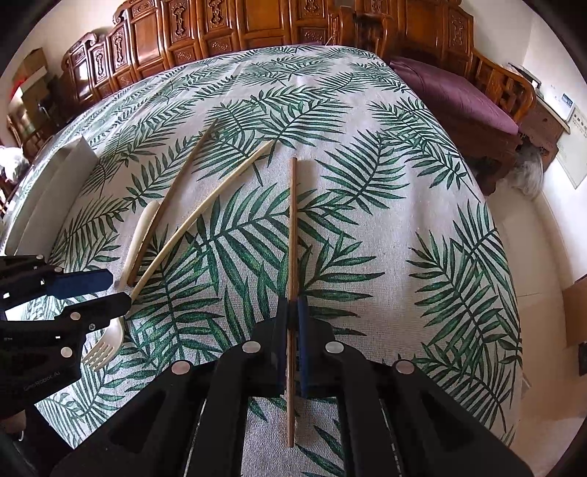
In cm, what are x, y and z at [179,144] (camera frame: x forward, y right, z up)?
(21.5, -12.8, 11.8)

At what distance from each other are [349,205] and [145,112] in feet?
1.289

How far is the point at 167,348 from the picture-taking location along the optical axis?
11.8cm

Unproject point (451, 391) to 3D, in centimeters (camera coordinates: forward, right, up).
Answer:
(9.3, 10.0, -9.0)

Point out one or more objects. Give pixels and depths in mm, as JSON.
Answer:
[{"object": "purple-cushioned bench", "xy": [458, 95], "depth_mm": 475}]

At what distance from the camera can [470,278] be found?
12.7cm

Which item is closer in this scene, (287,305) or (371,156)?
(287,305)

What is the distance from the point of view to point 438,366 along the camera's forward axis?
4.06 inches

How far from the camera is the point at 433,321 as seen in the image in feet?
0.385

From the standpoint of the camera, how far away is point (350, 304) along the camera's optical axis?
0.127m

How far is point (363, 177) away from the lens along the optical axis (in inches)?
6.81

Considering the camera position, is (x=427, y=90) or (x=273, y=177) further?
(x=427, y=90)

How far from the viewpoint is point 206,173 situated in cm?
18.6

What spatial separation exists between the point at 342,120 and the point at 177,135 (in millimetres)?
196

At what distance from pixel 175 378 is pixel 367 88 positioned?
14.98 inches

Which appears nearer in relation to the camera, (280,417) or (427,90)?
(280,417)

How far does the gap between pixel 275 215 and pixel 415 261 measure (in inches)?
4.07

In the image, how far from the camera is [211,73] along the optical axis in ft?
1.116
